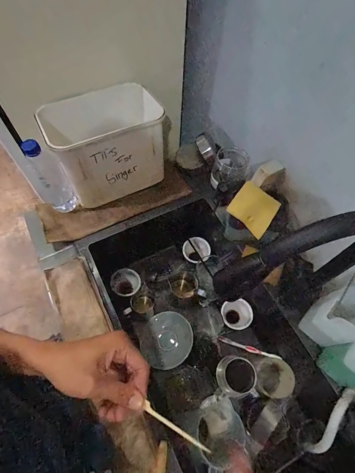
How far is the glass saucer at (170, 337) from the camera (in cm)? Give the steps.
Edges: (166, 311), (166, 370)
True size ≈ 16.7 cm
Apparent size = 370 - 311 = 59 px
Focal length ≈ 270 px
Distance = focal length · true size / apparent size = 270 · 16.7 / 59 = 76.4 cm
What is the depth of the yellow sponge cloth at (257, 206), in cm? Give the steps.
Edges: (234, 196), (270, 223)
True size ≈ 10.2 cm
Apparent size = √((270 - 234)² + (223 - 196)²) = 45 px
Distance = focal length · true size / apparent size = 270 · 10.2 / 45 = 61.2 cm
